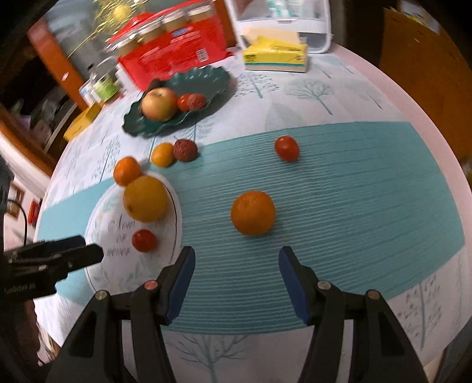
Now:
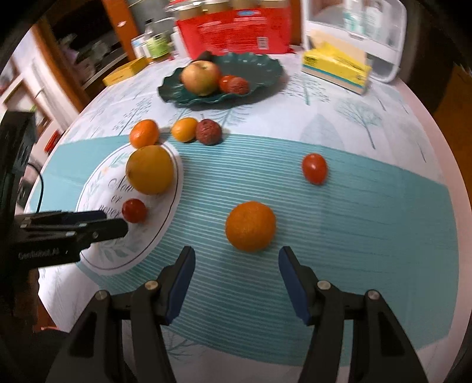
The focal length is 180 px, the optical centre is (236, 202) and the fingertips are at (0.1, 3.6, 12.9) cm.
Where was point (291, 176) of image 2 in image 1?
[270, 162]
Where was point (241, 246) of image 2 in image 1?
[252, 231]
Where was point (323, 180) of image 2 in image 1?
[298, 155]
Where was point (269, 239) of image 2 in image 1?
[273, 218]
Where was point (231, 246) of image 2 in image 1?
[242, 237]
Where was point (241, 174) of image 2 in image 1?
[228, 175]
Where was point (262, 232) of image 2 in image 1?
[266, 214]
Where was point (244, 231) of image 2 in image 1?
[250, 217]
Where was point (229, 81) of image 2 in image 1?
[186, 100]
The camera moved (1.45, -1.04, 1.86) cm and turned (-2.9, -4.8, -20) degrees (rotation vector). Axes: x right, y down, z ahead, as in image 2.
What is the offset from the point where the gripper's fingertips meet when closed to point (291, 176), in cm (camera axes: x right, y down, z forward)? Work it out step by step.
Same point in image 1: (270, 162)
Lens distortion: small
Corrected for the turn = (270, 162) rotated by (2.9, 4.8, 20) degrees = (300, 169)
Shift in x = 300 - 291 = 9 px, too small to triangulate
Depth by eye ≈ 17.8 cm
Right of the camera ≈ 5.7 cm
Down from the camera ≈ -2.7 cm
From the fingertips = (right, down, depth) - fingertips = (5.7, -2.7, 17.8) - (0.1, 3.6, 12.9) = (5.6, -6.3, 4.9) cm
Is that point where the fingertips would close? no
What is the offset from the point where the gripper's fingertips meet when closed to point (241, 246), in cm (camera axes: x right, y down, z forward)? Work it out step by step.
Same point in image 1: (252, 231)
Lens distortion: small
Corrected for the turn = (252, 231) rotated by (2.9, 4.8, 20) degrees = (257, 228)
Shift in y = 228 - 246 = -18 px
Pixels from centre = 228 - 202 = 26 px
Depth = (focal length × move down - pixels from centre × move ahead) / shift = (180 × (-1.04) - 26 × 1.86) / (-18) = (-187.2 - 48.36) / (-18) = -235.56 / (-18) = 13.1 cm
Right of the camera = (x - centre x) × depth / focal length = (241 - 236) × 13.1 / 180 = 0.4 cm
Down from the camera = (y - centre y) × depth / focal length = (246 - 202) × 13.1 / 180 = 3.2 cm
From the fingertips = (right, down, depth) - fingertips = (0.4, 3.2, 13.1) - (0.1, 3.6, 12.9) = (0.3, -0.4, 0.2) cm
Is that point where the fingertips would close? yes
